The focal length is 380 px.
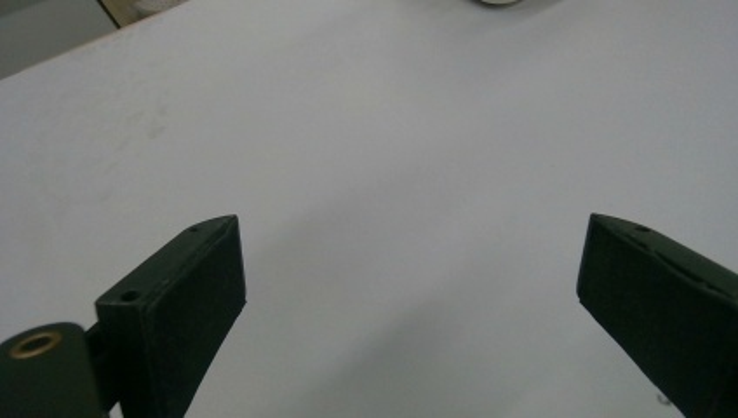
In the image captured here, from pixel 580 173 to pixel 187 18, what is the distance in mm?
351

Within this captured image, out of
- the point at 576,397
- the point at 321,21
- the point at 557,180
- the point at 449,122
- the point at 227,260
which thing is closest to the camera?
the point at 227,260

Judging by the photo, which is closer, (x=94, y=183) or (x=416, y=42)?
(x=94, y=183)

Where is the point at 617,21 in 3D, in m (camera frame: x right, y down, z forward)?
(0.156, -0.118, 0.236)

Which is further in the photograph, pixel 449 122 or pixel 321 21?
pixel 321 21

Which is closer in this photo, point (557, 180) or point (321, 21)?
point (557, 180)

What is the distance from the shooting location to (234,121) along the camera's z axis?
0.243 meters

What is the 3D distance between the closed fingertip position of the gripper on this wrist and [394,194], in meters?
0.075

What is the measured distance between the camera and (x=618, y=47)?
22.2 cm

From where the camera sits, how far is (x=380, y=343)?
14.6cm

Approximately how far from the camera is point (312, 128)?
0.226 meters

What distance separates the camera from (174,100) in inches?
10.55

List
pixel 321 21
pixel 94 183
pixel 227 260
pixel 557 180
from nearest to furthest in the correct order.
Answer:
pixel 227 260
pixel 557 180
pixel 94 183
pixel 321 21

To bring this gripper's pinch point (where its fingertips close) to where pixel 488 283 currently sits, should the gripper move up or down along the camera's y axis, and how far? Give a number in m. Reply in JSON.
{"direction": "down", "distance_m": 0.022}

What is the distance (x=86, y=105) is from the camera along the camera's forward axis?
11.21 inches

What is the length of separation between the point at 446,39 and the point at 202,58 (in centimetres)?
18.8

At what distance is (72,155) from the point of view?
0.250 m

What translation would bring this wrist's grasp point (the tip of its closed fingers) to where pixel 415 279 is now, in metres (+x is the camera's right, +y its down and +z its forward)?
(0.010, 0.022, 0.046)

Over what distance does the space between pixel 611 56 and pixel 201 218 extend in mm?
249

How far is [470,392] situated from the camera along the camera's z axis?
5.15 inches

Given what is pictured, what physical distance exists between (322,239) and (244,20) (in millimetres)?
242

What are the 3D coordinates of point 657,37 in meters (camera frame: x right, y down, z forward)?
(0.170, -0.101, 0.221)

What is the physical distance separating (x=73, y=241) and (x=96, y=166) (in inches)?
2.29

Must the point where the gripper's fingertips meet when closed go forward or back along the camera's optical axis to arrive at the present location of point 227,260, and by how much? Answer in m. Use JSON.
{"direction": "back", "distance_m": 0.028}

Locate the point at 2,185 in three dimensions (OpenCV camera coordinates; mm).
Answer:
(-239, -15, 244)

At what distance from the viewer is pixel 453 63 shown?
9.43 inches

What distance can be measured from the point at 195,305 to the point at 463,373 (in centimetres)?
10.0
